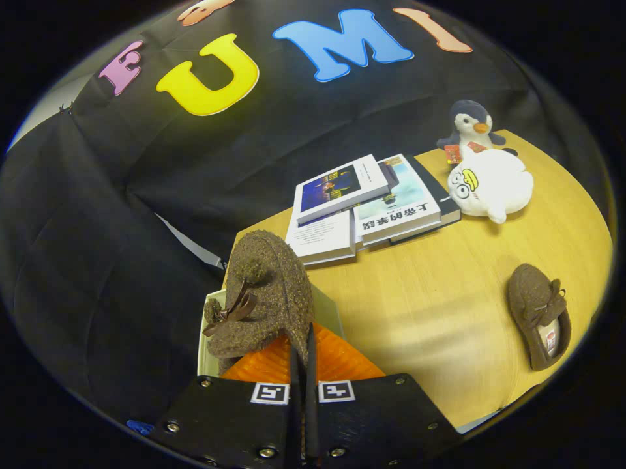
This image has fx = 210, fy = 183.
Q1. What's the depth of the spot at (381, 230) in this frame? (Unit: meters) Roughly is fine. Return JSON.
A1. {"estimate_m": 0.38}

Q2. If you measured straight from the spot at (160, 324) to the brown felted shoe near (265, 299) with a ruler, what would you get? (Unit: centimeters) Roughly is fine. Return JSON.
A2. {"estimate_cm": 82}

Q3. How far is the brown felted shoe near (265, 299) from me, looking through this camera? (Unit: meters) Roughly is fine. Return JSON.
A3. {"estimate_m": 0.13}

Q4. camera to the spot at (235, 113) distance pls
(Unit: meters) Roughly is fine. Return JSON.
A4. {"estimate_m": 0.53}

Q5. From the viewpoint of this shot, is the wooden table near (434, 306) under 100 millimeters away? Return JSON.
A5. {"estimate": false}

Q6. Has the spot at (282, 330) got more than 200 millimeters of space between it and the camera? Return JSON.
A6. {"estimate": false}

